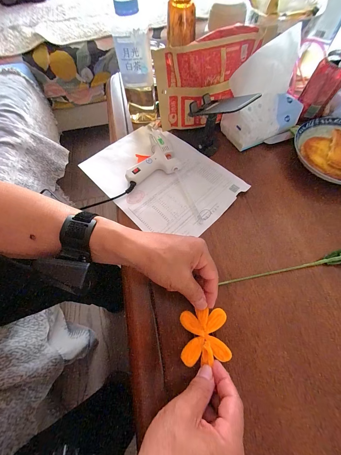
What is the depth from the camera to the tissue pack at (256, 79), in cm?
39.2
